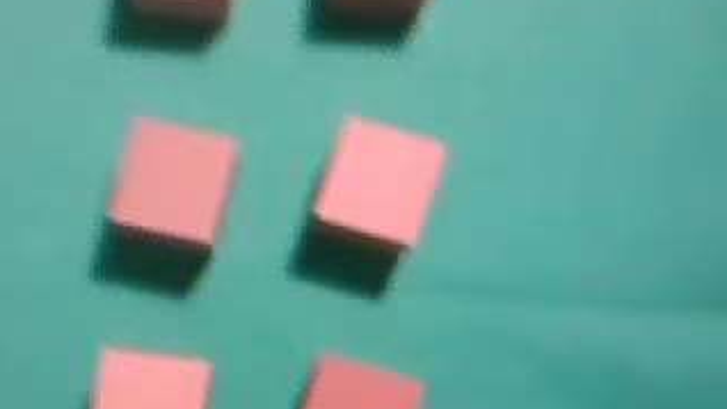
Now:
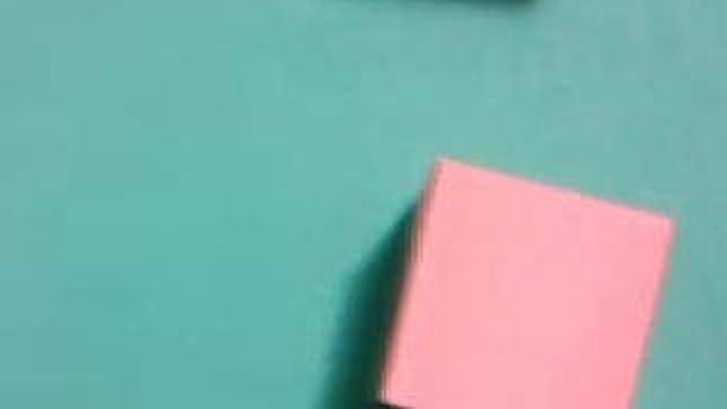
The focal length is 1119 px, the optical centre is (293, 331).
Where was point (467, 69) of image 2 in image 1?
[169, 85]
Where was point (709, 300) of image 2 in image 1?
[287, 197]
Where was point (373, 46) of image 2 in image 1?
[122, 73]
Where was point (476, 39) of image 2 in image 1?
[173, 70]
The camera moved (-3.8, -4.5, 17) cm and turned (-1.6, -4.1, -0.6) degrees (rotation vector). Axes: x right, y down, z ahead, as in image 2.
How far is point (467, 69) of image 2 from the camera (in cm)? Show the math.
Same point in image 1: (169, 85)
Lens distortion: small
With the camera's turn undone = (169, 85) rotated by (1.6, 4.1, 0.6) degrees = (252, 53)
Disparity in x = 252 − 467 = -215 px
Pixels from centre = 252 − 293 = -41 px
Depth = (focal length × move right − pixels from centre × move ahead) / disparity = (1119 × (-3.8) − (-41) × 17) / (-215) = (-4252.2 − (-697)) / (-215) = -3555.2 / (-215) = 16.5 cm
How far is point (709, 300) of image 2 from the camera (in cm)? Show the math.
Same point in image 1: (287, 197)
Lens distortion: small
With the camera's turn undone = (287, 197) rotated by (1.6, 4.1, 0.6) degrees = (369, 165)
Disparity in x = 369 − 709 = -340 px
Pixels from centre = 369 − 293 = 76 px
Depth = (focal length × move right − pixels from centre × move ahead) / disparity = (1119 × (-3.8) − 76 × 17) / (-340) = (-4252.2 − 1292) / (-340) = -5544.2 / (-340) = 16.3 cm
